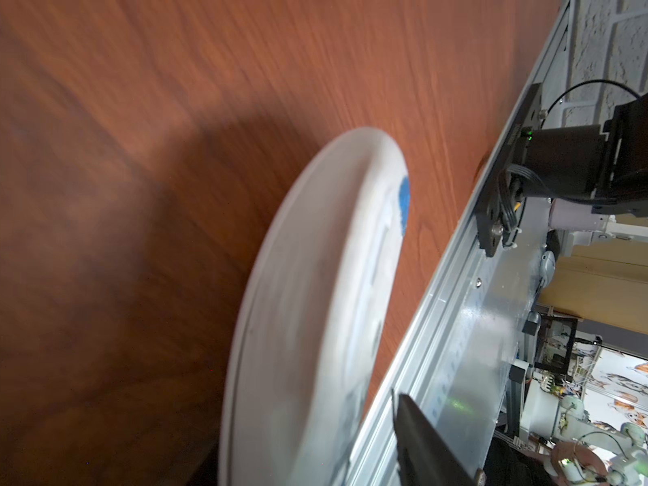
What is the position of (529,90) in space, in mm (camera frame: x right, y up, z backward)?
(229, 159, -299)

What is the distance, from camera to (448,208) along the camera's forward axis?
0.190m

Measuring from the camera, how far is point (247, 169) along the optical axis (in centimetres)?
7.9

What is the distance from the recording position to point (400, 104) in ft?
0.423

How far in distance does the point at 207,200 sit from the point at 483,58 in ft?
0.725

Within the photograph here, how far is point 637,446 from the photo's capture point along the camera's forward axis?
616 millimetres

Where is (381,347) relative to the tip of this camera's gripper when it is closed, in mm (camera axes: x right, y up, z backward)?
(29, -3, -58)

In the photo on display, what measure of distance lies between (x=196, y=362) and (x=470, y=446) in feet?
1.519

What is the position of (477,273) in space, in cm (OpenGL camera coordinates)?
(15.1, -2.9, -26.1)

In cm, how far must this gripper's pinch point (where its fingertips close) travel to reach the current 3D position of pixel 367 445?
9.3

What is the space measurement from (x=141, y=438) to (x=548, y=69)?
0.528 meters

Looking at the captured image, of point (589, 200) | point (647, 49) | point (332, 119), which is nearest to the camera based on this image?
point (332, 119)

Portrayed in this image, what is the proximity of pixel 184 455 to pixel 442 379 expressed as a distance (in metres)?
0.226

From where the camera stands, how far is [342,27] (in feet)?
0.316

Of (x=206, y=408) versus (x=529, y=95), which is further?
(x=529, y=95)

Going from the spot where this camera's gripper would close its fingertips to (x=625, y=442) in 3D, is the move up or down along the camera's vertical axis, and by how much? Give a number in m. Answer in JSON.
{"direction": "down", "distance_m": 0.412}

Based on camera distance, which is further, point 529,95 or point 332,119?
point 529,95

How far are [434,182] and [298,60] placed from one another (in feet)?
0.376

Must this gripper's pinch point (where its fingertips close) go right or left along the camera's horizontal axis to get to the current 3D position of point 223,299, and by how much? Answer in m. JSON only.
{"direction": "left", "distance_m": 0.032}

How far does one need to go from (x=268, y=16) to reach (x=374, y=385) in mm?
162

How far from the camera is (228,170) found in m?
0.075

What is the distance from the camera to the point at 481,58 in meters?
0.191

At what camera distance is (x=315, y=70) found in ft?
0.299

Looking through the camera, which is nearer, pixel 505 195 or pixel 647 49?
pixel 505 195

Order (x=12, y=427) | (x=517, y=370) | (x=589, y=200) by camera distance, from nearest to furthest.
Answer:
(x=12, y=427) → (x=589, y=200) → (x=517, y=370)

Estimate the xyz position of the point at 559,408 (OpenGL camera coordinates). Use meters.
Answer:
(0.657, -0.432, -0.725)

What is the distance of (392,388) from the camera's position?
0.562ft
